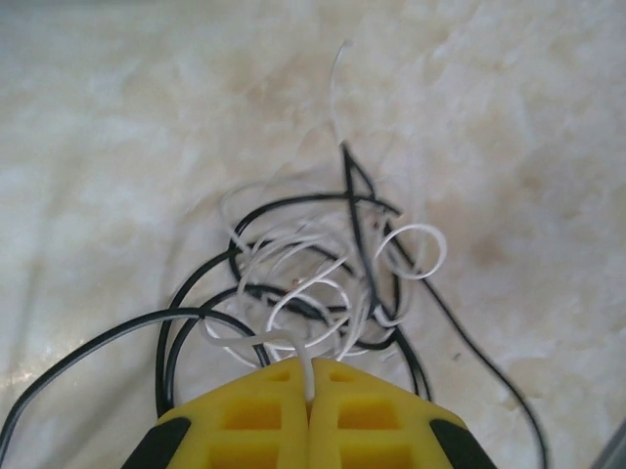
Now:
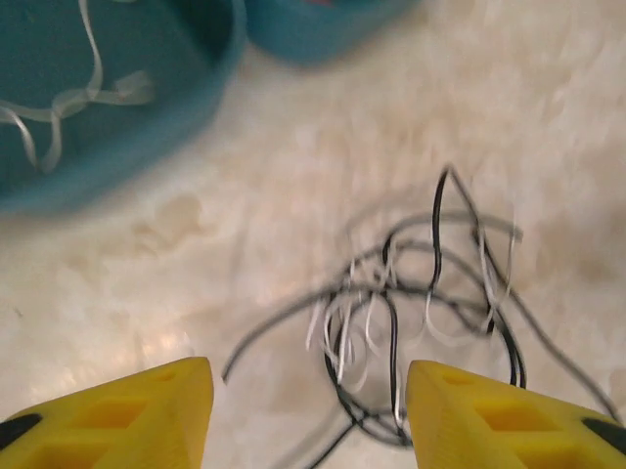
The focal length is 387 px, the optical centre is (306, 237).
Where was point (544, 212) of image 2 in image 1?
[432, 188]
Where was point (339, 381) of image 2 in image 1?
hidden
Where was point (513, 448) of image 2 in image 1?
on the gripper
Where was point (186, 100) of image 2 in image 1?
out of view
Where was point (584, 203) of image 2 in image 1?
[472, 177]
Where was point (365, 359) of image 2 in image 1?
hidden
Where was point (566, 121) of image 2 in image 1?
[448, 84]
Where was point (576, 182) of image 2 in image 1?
[463, 153]
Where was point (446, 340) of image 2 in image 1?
hidden
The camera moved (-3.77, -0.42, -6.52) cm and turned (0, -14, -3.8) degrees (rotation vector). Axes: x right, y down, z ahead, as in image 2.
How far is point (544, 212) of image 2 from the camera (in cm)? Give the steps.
Match in image 1: (432, 188)
Lens distortion: small
With the camera's turn undone = (432, 188) rotated by (0, 14, 3.8) degrees = (552, 195)
Shift in y = 195 - 212 = -17 px
Pixels from centre = 195 - 237 = -42 px
Depth = (focal length * move down - pixels from centre * move ahead) / shift = (387 * (-0.42) - (-42) * (-6.52)) / (-17) = (-162.54 - 273.84) / (-17) = -436.38 / (-17) = 25.7 cm
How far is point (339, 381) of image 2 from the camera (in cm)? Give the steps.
Match in image 1: hidden, so can't triangulate
Depth by eye ≈ 21.7 cm
